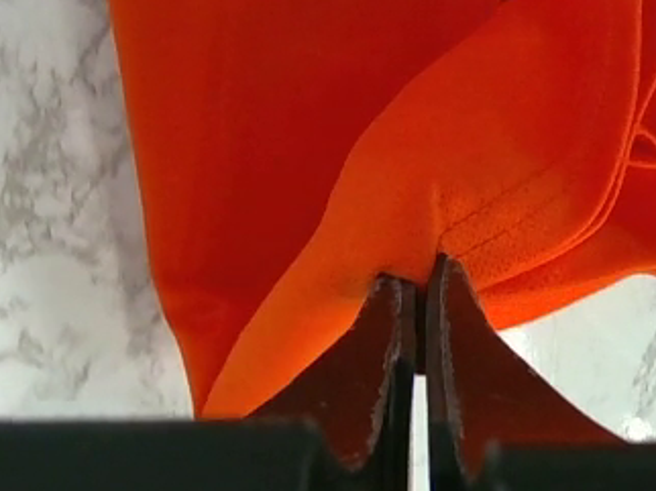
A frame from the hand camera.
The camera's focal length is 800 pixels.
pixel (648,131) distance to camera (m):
0.178
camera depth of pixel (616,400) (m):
0.366
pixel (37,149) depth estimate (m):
0.226
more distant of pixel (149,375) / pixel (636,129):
pixel (149,375)
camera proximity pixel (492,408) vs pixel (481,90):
pixel (492,408)
